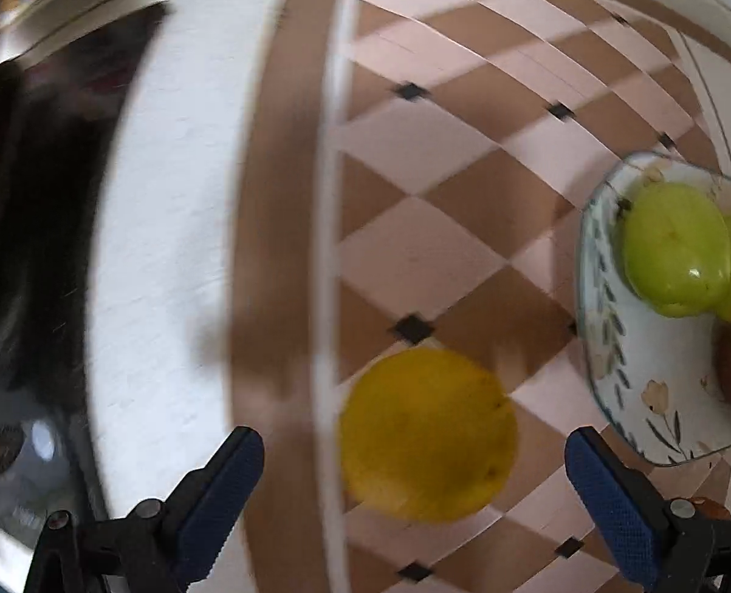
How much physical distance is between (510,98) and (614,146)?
0.07m

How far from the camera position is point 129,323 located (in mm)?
158

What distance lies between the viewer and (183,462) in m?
0.15

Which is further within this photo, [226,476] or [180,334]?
[180,334]

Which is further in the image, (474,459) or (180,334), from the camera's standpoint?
(180,334)

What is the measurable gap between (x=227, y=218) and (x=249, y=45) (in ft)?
0.36

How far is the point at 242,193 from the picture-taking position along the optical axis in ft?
0.53

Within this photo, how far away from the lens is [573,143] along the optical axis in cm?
16.2

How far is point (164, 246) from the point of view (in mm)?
161

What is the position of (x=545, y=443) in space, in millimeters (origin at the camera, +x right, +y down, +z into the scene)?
(81, 67, 146)

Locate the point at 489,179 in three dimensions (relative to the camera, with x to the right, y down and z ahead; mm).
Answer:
(56, -55, 160)

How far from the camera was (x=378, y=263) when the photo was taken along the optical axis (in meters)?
0.16

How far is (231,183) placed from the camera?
16.3 cm

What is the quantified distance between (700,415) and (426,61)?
243 mm

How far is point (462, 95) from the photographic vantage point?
166 millimetres

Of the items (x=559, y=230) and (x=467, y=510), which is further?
(x=559, y=230)

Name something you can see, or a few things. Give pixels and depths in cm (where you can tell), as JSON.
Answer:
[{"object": "black cooktop", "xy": [14, 212]}, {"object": "checked mat", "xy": [470, 151], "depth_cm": 16.2}, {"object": "yellow citrus", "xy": [428, 433], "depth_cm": 9.6}, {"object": "plate", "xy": [616, 394], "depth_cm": 13.0}]

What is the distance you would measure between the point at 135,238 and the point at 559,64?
25.3 centimetres
